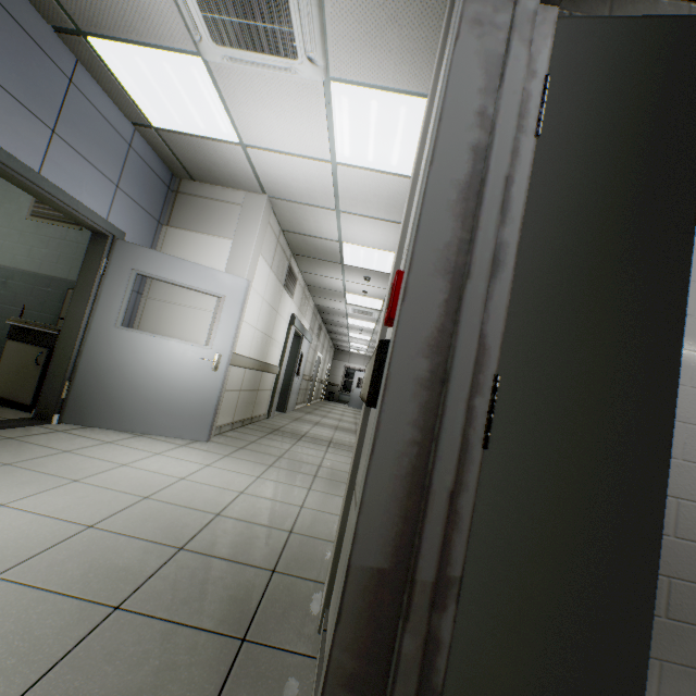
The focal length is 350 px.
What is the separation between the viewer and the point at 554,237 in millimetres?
845

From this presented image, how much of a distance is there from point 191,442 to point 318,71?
3856 mm

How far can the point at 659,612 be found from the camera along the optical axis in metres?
1.49

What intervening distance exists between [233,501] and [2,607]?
56.6 inches

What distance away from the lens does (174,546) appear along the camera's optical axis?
183cm

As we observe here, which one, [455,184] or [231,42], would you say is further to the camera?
[231,42]

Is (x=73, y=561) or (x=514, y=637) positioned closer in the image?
(x=514, y=637)

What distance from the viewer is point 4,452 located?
8.43ft

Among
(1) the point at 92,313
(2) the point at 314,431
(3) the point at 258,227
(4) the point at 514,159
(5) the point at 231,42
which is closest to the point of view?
(4) the point at 514,159

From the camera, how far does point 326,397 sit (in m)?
22.2

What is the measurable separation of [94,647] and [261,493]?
1782 mm

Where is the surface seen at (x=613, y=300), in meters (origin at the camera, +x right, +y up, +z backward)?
(0.61, 0.11, -0.80)

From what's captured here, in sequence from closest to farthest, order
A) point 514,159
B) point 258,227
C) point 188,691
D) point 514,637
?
point 514,637 < point 514,159 < point 188,691 < point 258,227

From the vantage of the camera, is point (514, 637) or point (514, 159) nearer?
point (514, 637)

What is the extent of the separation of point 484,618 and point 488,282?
0.74m

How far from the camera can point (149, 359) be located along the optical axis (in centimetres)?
389

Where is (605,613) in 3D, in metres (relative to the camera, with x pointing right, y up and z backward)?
(0.53, -0.54, -0.71)

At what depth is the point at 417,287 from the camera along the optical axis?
32.8 inches

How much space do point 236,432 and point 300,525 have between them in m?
3.14

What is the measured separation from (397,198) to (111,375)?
3758 mm

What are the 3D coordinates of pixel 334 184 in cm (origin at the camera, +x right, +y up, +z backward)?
(-16, 193, -411)

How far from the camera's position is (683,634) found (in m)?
1.47

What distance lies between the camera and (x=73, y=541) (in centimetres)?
169
